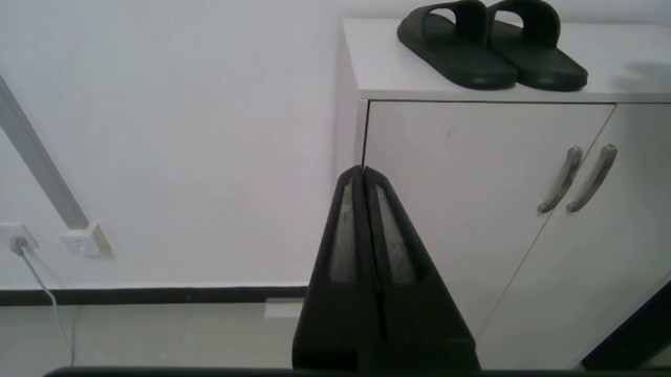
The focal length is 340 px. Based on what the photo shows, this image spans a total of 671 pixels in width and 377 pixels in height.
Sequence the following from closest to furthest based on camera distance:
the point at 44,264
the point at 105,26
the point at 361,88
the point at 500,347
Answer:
the point at 361,88 < the point at 105,26 < the point at 500,347 < the point at 44,264

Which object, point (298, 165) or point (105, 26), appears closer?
point (105, 26)

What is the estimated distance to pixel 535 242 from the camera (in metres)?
0.38

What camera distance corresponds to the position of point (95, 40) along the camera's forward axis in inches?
16.92

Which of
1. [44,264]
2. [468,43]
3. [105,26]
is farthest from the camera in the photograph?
[44,264]

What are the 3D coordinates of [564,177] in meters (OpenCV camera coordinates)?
(0.214, -0.013, 0.310)

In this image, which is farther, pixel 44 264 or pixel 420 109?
pixel 44 264

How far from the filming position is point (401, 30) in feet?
1.09

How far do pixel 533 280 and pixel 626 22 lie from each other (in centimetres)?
38.0

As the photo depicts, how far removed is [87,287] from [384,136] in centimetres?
76.9

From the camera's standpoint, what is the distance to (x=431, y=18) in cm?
35.9

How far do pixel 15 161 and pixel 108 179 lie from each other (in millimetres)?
132

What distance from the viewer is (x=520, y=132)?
0.922ft

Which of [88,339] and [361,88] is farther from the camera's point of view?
[88,339]

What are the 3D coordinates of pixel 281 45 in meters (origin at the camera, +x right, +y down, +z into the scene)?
(-0.067, -0.193, 0.448)

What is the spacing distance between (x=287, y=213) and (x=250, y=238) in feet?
0.33

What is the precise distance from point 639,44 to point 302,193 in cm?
48.6

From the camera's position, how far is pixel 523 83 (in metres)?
0.27

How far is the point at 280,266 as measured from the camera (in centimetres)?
71.8

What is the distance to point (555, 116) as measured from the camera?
0.899 feet

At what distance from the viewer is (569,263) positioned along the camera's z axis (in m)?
0.41

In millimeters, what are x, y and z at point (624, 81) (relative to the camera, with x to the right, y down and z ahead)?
(255, -96, 291)

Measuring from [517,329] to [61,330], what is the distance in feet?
2.90
